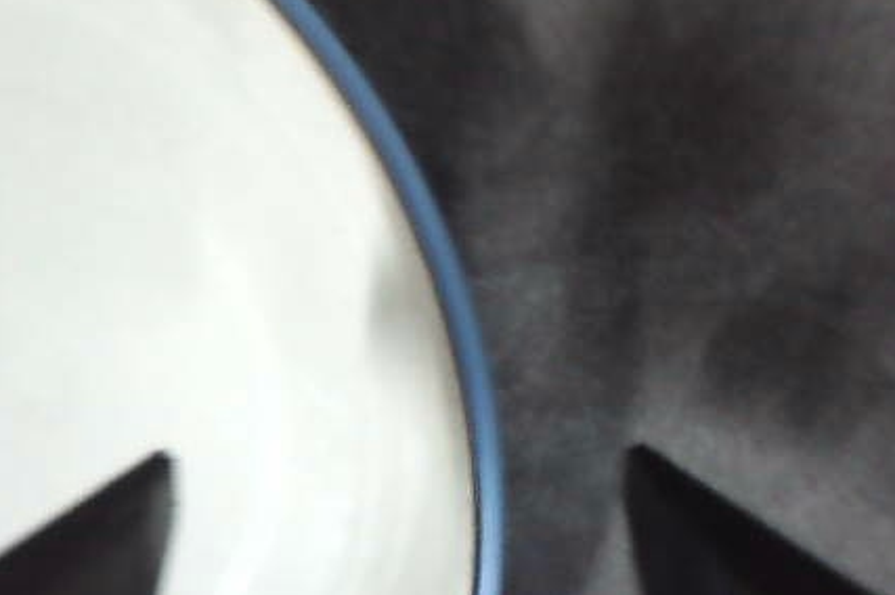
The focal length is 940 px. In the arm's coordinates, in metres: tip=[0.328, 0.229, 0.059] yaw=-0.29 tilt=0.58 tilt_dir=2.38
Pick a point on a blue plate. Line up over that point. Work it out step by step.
Blue plate: at (449, 302)
Going straight down, the gripper lands at: (448, 453)
Gap right in the picture ≈ 0.000 m
Gap up in the picture ≈ 0.022 m
Picture right, in the arm's axes = (cos(yaw), sin(yaw)) = (cos(-0.29), sin(-0.29)) = (0.958, -0.286)
Picture up, in the arm's axes = (-sin(yaw), cos(yaw)) = (0.286, 0.958)
Move = gap right · picture right + gap up · picture up = 0.000 · (0.958, -0.286) + 0.022 · (0.286, 0.958) = (0.006, 0.021) m
Goal = tip + move = (0.328, 0.229) + (0.006, 0.021) = (0.334, 0.250) m
Length of the move = √(0.006² + 0.021²) = 0.022 m
Lined up to begin with (within 0.02 m)? 0.022 ≥ 0.02, so no
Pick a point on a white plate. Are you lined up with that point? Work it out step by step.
White plate: at (28, 233)
Going straight down, the gripper lands at: (448, 453)
Gap right in the picture ≈ -0.085 m
Gap up in the picture ≈ 0.027 m
Picture right, in the arm's axes = (cos(yaw), sin(yaw)) = (cos(-0.29), sin(-0.29)) = (0.958, -0.286)
Picture up, in the arm's axes = (-sin(yaw), cos(yaw)) = (0.286, 0.958)
Move = gap right · picture right + gap up · picture up = -0.085 · (0.958, -0.286) + 0.027 · (0.286, 0.958) = (-0.074, 0.050) m
Goal = tip + move = (0.328, 0.229) + (-0.074, 0.050) = (0.254, 0.279) m
Length of the move = √((-0.074)² + 0.050²) = 0.089 m
Lined up (within 0.02 m)? 0.089 ≥ 0.02, so no
